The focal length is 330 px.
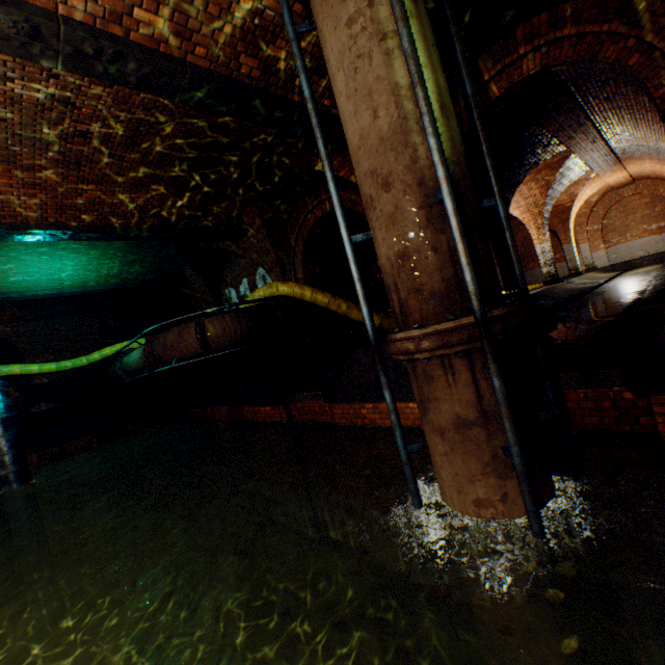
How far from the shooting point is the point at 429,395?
301cm

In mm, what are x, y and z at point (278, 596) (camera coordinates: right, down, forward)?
(-1244, 6148, 7730)

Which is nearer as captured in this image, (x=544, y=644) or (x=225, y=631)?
(x=544, y=644)

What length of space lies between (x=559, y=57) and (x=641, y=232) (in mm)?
20426

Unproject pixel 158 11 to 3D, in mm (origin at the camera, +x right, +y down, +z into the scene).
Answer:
(-1876, -3455, 3584)

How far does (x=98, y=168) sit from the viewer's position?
6168mm

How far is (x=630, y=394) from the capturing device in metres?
3.71

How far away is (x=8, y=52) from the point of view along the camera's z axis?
3.37 metres

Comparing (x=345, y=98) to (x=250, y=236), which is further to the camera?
(x=250, y=236)

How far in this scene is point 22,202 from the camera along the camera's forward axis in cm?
626

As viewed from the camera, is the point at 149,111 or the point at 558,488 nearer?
the point at 558,488

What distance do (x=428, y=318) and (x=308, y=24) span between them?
10.3ft

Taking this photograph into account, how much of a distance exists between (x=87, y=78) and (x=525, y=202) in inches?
597

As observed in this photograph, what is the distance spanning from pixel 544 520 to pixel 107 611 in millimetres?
12439

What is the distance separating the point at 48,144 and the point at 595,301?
11.4m

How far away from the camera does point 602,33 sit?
4.74 m

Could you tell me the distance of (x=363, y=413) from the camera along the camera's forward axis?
6469 millimetres

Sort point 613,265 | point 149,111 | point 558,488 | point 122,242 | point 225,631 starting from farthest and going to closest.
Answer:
point 613,265 > point 122,242 > point 225,631 > point 149,111 > point 558,488

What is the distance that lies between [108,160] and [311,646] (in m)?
9.85

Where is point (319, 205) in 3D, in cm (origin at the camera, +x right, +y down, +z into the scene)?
(-37, -358, 936)

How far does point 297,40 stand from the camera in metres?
3.27

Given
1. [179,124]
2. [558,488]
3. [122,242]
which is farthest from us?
[122,242]

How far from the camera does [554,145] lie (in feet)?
34.3
